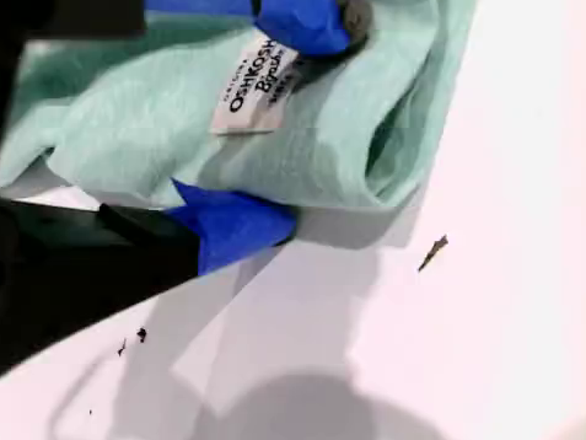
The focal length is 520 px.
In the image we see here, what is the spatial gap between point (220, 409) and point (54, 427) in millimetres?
51

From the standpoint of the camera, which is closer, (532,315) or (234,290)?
(532,315)

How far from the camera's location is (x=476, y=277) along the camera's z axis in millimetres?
94

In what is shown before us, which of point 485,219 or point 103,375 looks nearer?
point 485,219

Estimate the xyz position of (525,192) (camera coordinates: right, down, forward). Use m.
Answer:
(0.042, -0.005, 0.093)

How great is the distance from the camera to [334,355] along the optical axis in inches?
4.08

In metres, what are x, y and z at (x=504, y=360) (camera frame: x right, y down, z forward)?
(0.036, 0.027, 0.088)

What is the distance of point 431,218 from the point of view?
0.101 metres

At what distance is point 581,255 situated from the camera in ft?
0.281

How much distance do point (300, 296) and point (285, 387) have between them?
20 millimetres

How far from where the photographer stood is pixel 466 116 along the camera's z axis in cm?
10.2

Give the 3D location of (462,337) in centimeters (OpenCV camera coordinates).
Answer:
(3.0, 2.3, 9.2)

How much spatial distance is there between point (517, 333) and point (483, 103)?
48mm

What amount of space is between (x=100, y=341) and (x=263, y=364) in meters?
0.049

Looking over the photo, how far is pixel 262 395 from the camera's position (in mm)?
110

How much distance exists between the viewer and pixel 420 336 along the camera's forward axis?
96 mm

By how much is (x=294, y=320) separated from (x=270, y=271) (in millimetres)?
13

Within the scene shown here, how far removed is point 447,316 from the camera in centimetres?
9.5

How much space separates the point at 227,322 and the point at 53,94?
77 mm

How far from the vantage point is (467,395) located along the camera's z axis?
90 mm

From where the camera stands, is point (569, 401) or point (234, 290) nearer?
point (569, 401)
